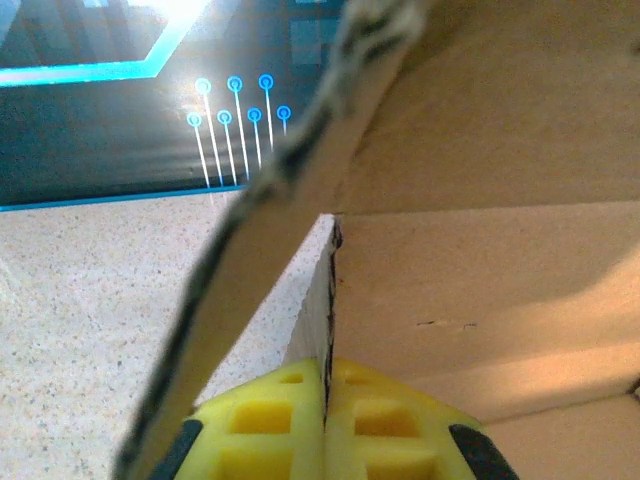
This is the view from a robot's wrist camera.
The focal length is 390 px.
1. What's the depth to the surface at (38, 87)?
Approx. 42.9 cm.
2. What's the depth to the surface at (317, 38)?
Approx. 44.1 cm.
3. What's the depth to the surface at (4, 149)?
Approx. 46.4 cm.
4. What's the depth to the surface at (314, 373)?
Approx. 8.1 cm.
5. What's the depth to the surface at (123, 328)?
Approx. 33.8 cm.
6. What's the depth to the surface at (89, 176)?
Approx. 49.9 cm.
